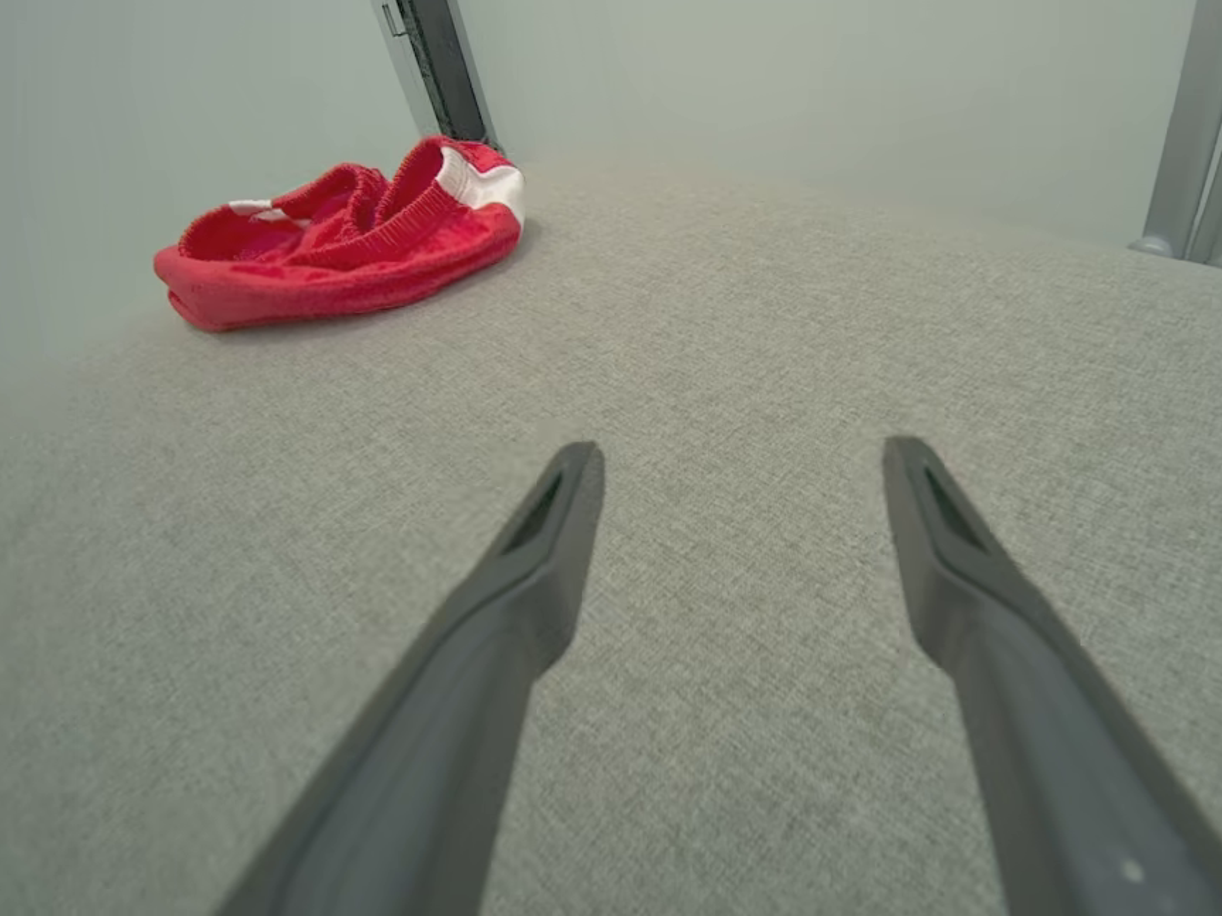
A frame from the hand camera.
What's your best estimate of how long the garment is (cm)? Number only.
19.1

